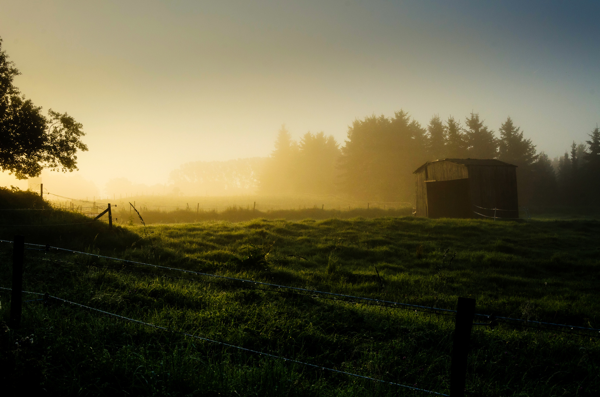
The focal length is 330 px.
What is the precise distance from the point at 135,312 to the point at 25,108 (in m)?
20.7

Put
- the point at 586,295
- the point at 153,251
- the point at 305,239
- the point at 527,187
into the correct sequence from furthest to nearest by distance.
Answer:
the point at 527,187 > the point at 305,239 > the point at 153,251 > the point at 586,295

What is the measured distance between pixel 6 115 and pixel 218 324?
72.2ft

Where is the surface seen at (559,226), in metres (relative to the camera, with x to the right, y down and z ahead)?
(18.05, 1.93, 22.97)

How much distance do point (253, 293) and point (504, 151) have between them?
61919 mm

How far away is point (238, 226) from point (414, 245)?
9553 millimetres

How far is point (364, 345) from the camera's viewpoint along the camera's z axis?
5.12m

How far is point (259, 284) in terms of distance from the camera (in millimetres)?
8523

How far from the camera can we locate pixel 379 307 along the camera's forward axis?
23.4 ft

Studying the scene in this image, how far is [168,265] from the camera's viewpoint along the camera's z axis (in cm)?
1106

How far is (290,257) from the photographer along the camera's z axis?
12.4 meters

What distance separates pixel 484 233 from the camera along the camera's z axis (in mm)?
18578

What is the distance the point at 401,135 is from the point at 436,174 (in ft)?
89.8

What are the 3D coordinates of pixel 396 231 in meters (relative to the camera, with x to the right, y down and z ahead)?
(5.54, 1.88, 19.06)

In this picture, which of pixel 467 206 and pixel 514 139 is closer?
pixel 467 206

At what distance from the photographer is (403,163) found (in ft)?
176

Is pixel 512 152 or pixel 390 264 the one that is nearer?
pixel 390 264

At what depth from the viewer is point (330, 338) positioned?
17.5 ft

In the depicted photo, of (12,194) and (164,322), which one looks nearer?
(164,322)

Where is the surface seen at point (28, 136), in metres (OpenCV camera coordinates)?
(-16.30, -3.69, 19.81)

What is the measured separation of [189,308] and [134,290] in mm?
1489

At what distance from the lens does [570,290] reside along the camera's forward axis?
9.50 m

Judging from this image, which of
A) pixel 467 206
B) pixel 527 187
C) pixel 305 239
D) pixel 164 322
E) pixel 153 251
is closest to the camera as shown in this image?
pixel 164 322
